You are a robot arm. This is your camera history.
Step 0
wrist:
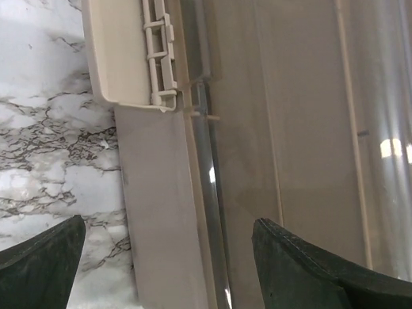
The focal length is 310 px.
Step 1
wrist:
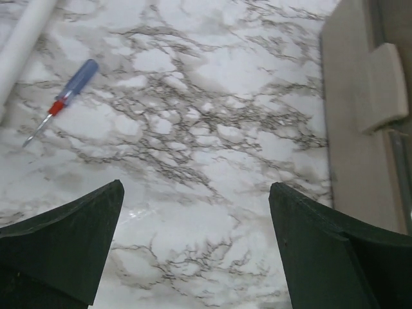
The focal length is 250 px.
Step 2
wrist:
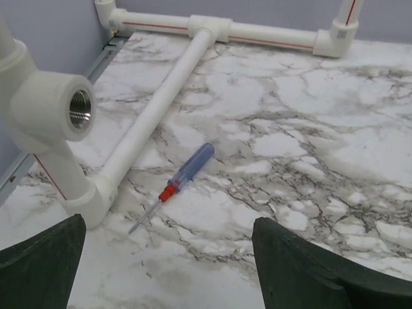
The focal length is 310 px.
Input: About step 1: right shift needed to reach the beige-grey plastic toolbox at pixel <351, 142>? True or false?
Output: True.
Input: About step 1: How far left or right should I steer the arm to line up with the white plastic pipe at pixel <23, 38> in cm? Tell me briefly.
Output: 20.8 centimetres left, roughly.
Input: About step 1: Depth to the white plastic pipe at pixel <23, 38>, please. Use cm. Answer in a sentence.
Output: It's about 29.0 centimetres away.
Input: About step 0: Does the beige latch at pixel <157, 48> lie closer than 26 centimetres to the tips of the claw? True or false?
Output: True.
